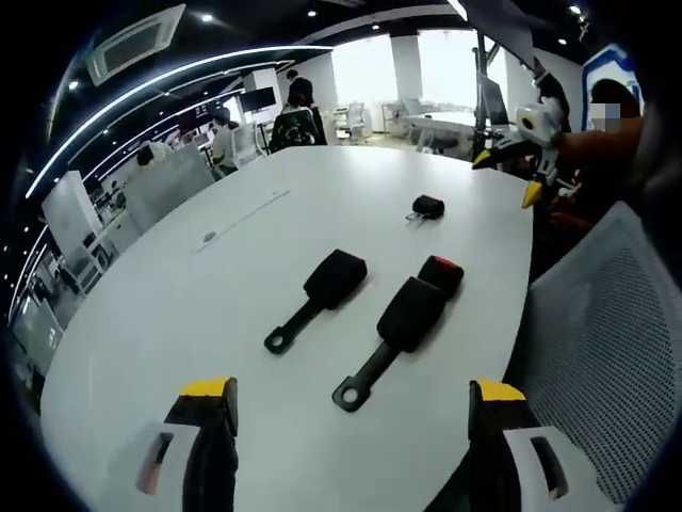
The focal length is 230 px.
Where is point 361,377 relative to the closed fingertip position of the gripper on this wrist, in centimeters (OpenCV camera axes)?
(0.8, 4.5, 8.9)

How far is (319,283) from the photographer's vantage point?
27.2cm

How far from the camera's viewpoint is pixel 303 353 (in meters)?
0.234

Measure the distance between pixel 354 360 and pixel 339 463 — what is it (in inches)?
4.33

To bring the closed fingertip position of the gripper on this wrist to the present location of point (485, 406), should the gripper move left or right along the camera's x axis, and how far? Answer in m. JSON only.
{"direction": "right", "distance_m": 0.051}

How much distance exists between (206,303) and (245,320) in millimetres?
95

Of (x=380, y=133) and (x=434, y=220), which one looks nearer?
(x=434, y=220)

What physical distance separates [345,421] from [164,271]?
19.33 inches

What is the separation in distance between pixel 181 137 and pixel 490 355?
5.324 meters

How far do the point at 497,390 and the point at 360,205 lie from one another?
1.351 feet

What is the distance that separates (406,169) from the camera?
561mm

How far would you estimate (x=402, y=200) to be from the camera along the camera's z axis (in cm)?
43.7

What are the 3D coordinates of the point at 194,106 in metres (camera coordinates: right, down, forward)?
(-3.247, -3.427, 2.883)

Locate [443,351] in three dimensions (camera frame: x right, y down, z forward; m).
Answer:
(0.098, 0.085, 0.213)

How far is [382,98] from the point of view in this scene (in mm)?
3318

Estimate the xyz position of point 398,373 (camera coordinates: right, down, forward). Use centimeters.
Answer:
(4.7, 10.2, 20.5)

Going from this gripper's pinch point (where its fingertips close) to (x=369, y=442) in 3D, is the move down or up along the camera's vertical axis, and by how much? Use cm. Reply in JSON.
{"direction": "down", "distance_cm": 9.5}

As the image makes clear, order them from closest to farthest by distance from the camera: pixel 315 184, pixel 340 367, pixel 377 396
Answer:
pixel 377 396 < pixel 340 367 < pixel 315 184

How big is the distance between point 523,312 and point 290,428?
313mm

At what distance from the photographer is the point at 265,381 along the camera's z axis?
0.213m

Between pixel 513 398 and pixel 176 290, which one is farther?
pixel 176 290

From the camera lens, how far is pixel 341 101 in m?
3.679

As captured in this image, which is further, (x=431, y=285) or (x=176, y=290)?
(x=176, y=290)

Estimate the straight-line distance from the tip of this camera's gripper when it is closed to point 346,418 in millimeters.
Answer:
102

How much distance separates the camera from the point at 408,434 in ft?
0.525

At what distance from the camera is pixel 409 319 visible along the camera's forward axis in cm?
21.8

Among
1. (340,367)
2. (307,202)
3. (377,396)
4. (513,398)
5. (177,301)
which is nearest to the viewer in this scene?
(513,398)
